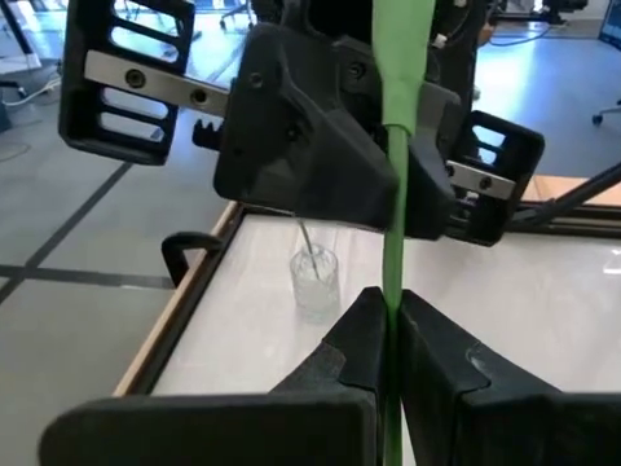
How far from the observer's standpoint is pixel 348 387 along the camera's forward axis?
0.195 feet

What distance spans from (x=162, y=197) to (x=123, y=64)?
2.380 meters

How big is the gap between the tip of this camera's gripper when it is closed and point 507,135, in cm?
10.8

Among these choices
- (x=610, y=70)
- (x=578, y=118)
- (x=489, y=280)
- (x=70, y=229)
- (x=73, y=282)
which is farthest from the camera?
(x=610, y=70)

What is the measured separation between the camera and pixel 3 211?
237.4 cm

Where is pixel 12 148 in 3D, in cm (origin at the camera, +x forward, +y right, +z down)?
(291.1, -192.8, -55.0)

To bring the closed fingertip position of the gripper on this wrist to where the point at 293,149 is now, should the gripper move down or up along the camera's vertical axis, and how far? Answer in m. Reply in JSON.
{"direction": "up", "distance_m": 0.048}

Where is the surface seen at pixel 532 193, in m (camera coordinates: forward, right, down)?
(0.759, 0.422, -0.075)

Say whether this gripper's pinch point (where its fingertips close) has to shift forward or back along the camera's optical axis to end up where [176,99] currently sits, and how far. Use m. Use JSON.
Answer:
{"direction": "forward", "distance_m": 0.045}

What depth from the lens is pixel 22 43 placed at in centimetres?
382.6

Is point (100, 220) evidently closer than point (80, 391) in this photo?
No

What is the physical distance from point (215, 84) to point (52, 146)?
3.248 meters

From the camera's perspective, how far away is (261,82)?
142 mm

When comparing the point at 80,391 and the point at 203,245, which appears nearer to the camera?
the point at 203,245

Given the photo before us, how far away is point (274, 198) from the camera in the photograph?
14.7 cm

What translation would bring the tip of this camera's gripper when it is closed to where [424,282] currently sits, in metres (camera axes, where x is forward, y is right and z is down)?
(0.519, 0.155, 0.056)

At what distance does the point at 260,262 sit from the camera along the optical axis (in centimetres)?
68.4

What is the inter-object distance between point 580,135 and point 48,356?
9.950 feet

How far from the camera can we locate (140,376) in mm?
525

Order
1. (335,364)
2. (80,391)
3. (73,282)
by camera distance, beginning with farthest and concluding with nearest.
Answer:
(73,282)
(80,391)
(335,364)

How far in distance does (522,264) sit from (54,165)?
2.863 meters

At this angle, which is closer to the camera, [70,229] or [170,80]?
[170,80]

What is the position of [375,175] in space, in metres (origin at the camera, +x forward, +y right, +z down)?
(0.107, 0.017, -0.015)

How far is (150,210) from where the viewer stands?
90.61 inches

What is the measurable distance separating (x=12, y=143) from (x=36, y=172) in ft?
1.688

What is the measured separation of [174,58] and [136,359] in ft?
1.590

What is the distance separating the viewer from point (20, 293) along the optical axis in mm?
1894
